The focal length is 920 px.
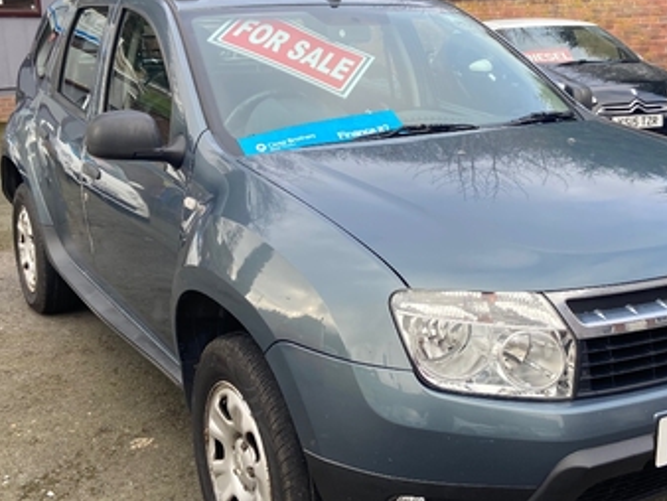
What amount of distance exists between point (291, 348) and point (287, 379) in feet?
0.27

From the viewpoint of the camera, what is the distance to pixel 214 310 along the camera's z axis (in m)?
2.70

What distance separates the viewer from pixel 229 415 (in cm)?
262

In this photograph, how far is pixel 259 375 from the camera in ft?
7.83

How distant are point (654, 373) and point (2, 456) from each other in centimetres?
246

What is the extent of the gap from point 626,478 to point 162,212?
1680 mm

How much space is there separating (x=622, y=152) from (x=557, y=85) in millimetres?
920

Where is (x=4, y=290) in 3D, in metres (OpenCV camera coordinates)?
(-1.96, 0.24, 5.62)

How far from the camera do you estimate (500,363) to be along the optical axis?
208 centimetres

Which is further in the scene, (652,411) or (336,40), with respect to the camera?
(336,40)

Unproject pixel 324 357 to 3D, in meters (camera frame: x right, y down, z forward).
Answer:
(-0.02, 0.25, 2.16)

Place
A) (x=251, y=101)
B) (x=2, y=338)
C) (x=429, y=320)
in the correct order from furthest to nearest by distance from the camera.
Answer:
1. (x=2, y=338)
2. (x=251, y=101)
3. (x=429, y=320)

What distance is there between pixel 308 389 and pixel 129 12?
217 cm

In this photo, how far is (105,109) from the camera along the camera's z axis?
3.78 metres

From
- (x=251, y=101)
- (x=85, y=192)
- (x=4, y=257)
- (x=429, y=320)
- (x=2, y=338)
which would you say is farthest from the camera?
(x=4, y=257)

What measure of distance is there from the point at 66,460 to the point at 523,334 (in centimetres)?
206

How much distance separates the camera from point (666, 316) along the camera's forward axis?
2.15 metres

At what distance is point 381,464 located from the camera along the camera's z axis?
6.89 feet

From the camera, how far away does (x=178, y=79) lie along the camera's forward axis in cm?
317

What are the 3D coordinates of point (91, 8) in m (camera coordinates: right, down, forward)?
(-1.12, -1.12, 4.30)

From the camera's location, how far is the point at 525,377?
2085mm

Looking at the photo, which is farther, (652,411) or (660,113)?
(660,113)
